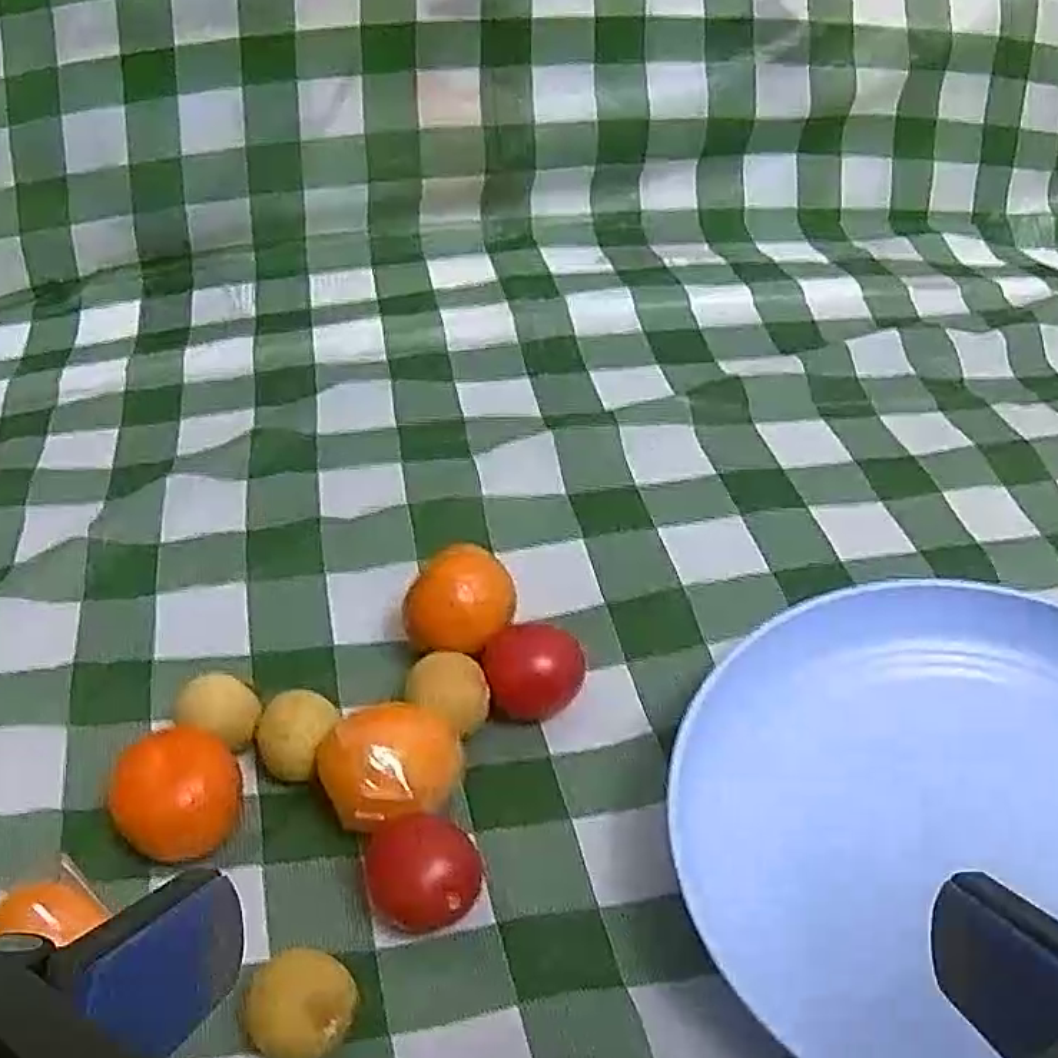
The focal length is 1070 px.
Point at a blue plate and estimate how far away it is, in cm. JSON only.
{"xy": [881, 743], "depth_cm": 32.3}
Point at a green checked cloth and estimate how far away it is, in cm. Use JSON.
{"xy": [722, 149], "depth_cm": 55.6}
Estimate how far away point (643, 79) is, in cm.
52.2
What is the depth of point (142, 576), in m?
0.361
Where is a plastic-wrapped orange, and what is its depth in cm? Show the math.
Pixel: (388, 763)
Edges: (320, 781), (459, 741)
Size in pixels = √((459 − 320)² + (781 − 741)²) = 145 px
Actual size ≈ 4.0 cm
Depth = focal length × actual size / size in pixels = 1070 × 4.0 / 145 = 29.5 cm
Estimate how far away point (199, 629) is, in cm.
34.7
